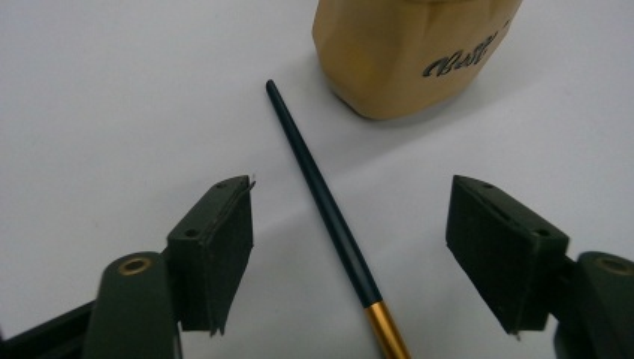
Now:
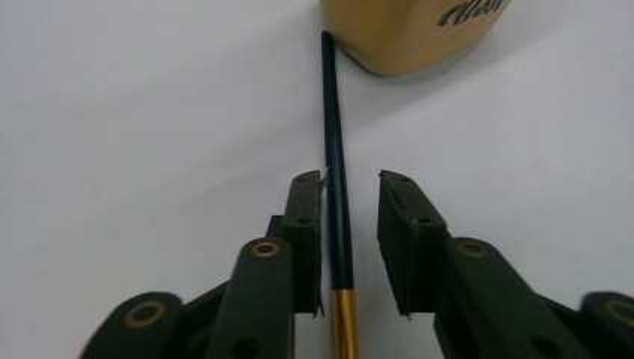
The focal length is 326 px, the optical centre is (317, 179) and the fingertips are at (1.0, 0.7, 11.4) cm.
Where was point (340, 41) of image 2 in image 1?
[334, 86]
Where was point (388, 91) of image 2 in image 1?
[377, 135]
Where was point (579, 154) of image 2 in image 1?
[563, 197]
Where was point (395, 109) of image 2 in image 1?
[384, 152]
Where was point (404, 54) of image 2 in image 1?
[392, 101]
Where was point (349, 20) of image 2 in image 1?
[342, 68]
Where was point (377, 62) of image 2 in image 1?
[369, 106]
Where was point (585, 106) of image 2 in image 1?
[566, 151]
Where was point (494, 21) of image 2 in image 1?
[476, 73]
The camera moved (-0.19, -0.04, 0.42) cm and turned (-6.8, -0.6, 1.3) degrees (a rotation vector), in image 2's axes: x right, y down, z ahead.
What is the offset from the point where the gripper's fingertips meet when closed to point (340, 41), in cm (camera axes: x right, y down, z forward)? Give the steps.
In image 1: (334, 86)
Lens distortion: small
With the camera's turn undone = (334, 86) rotated by (6.8, 0.6, -1.3) degrees = (336, 42)
Parallax in x = 336 - 340 = -4 px, too small to triangulate
Depth ≈ 13.5 cm
Right of the camera = (x - centre x) * depth / focal length = (340 - 317) * 13.5 / 326 = 1.0 cm
Down from the camera = (y - centre y) * depth / focal length = (41 - 179) * 13.5 / 326 = -5.7 cm
Offset = (right, down, depth) - fingertips = (1.0, -5.7, 13.5) - (1.0, 0.7, 11.4) = (0.0, -6.4, 2.1) cm
Is that point where the fingertips would close? no
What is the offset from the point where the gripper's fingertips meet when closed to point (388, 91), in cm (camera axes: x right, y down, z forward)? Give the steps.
In image 1: (377, 135)
Lens distortion: small
With the camera's turn undone = (377, 135) rotated by (6.8, 0.6, -1.3) degrees = (381, 93)
Parallax in x = 381 - 388 = -7 px, too small to triangulate
Depth ≈ 13.9 cm
Right of the camera = (x - centre x) * depth / focal length = (388 - 317) * 13.9 / 326 = 3.0 cm
Down from the camera = (y - centre y) * depth / focal length = (91 - 179) * 13.9 / 326 = -3.8 cm
Offset = (right, down, depth) - fingertips = (3.0, -3.8, 13.9) - (1.0, 0.7, 11.4) = (2.0, -4.5, 2.5) cm
Is that point where the fingertips would close? no
